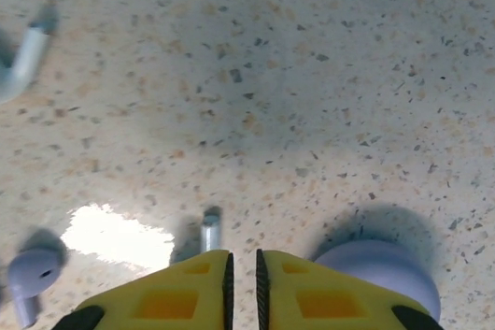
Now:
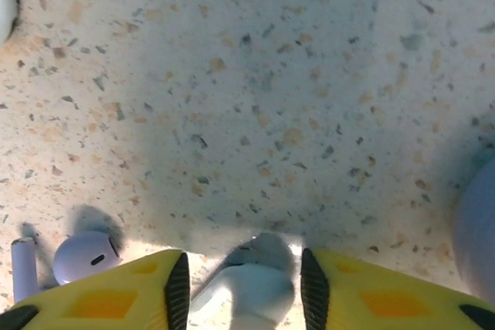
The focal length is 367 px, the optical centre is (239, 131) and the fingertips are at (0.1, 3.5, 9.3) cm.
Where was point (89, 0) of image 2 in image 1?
[97, 85]
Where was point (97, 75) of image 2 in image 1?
[86, 137]
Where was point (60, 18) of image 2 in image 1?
[68, 89]
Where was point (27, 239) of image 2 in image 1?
out of view
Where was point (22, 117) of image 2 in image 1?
[9, 150]
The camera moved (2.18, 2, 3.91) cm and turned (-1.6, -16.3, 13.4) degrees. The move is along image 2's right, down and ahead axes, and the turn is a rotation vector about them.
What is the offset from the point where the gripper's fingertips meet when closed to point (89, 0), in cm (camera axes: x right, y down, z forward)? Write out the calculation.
Match in image 1: (97, 85)
Lens distortion: small
Corrected for the turn = (97, 85) rotated by (1.6, 16.3, -13.4) degrees = (199, 98)
Shift in x = 199 − 89 = 110 px
Pixels from centre = 199 − 239 = -40 px
Depth = (focal length × move right − pixels from centre × move ahead) / shift = (367 × 2.18 − (-40) × 3.91) / 110 = (800.06 − (-156.4)) / 110 = 956.46 / 110 = 8.7 cm
Right of the camera = (x − centre x) × depth / focal length = (89 − 239) × 8.7 / 367 = -3.6 cm
Down from the camera = (y − centre y) × depth / focal length = (0 − 131) × 8.7 / 367 = -3.1 cm
Offset = (right, down, depth) − fingertips = (-3.6, -3.1, 8.7) − (0.1, 3.5, 9.3) = (-3.7, -6.6, -0.6) cm
Is that point where the fingertips would close? no
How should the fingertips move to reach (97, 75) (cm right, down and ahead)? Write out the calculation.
Match in image 1: (86, 137)
Lens distortion: small
Corrected for the turn = (86, 137) rotated by (1.6, 16.3, -13.4) degrees = (201, 148)
Shift in x = 201 − 97 = 104 px
Pixels from centre = 201 − 239 = -38 px
Depth = (focal length × move right − pixels from centre × move ahead) / shift = (367 × 2.18 − (-38) × 3.91) / 104 = (800.06 − (-148.58)) / 104 = 948.64 / 104 = 9.1 cm
Right of the camera = (x − centre x) × depth / focal length = (97 − 239) × 9.1 / 367 = -3.5 cm
Down from the camera = (y − centre y) × depth / focal length = (75 − 131) × 9.1 / 367 = -1.4 cm
Offset = (right, down, depth) − fingertips = (-3.5, -1.4, 9.1) − (0.1, 3.5, 9.3) = (-3.6, -4.9, -0.2) cm
Is that point where the fingertips would close? no
